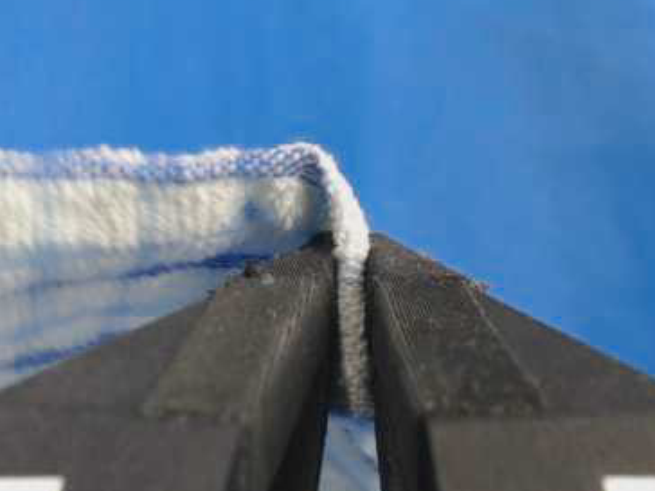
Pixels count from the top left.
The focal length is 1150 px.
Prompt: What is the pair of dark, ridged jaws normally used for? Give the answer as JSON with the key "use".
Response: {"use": "gripping and holding objects"}

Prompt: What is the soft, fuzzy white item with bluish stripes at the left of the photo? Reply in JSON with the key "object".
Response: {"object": "cloth"}

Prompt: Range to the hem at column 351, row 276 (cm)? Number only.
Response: 14.6

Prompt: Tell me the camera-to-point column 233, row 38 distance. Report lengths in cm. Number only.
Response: 39.2

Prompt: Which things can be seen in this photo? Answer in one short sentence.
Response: A striped cloth, two dark gripper fingers and a plain blue background are in view.

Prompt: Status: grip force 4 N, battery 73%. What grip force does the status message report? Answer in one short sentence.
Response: The reported grip force is 4 N.

